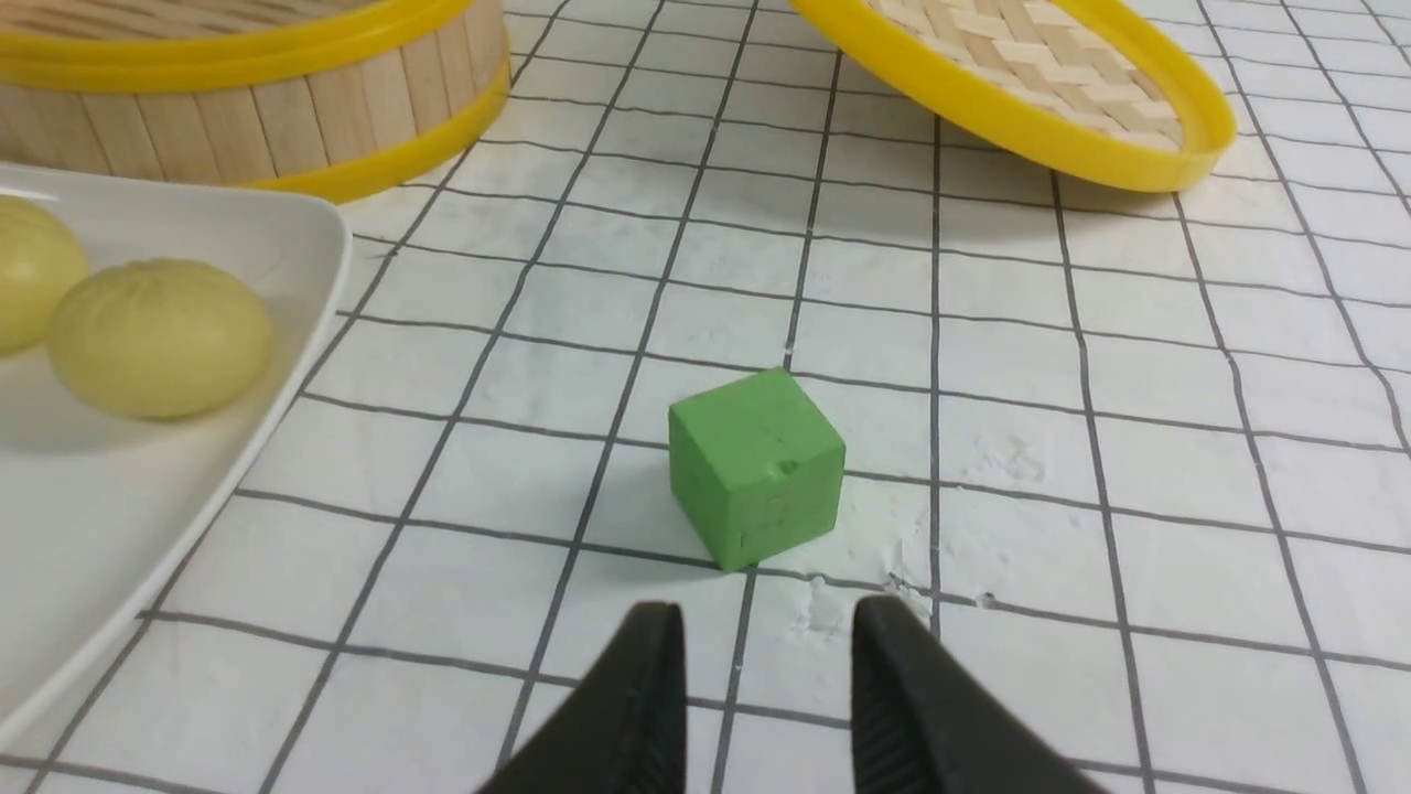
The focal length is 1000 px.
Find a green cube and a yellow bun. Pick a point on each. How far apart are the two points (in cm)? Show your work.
Green cube: pixel (756, 444), depth: about 25.1 cm
Yellow bun: pixel (159, 329), depth: about 26.6 cm
Difference in the image plane: about 16.0 cm
Depth difference = 26.6 - 25.1 = 1.5 cm
Distance = sqrt(difference in the image plane^2 + depth difference^2) = sqrt(16.0^2 + 1.5^2) = 16.1 cm
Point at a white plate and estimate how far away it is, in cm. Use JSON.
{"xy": [115, 486], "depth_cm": 27.3}
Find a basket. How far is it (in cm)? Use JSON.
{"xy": [315, 97], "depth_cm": 35.4}
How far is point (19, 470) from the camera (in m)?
0.276
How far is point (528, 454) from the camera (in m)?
0.295
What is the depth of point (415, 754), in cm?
23.0
